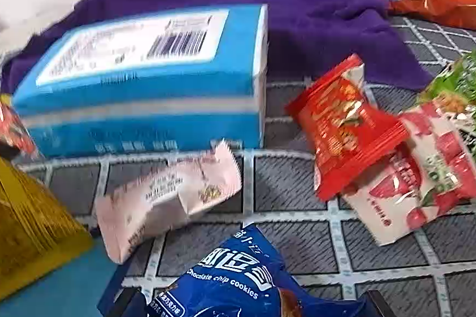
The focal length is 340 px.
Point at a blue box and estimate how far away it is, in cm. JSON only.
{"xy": [170, 80], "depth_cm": 15.5}
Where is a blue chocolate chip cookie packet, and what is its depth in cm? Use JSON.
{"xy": [237, 306], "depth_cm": 10.5}
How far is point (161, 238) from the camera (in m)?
0.16
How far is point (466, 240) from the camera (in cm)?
14.3
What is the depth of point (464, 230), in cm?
14.7
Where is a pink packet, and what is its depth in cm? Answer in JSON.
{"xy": [158, 203], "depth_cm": 14.0}
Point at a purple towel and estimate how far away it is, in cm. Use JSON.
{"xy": [325, 16], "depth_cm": 27.8}
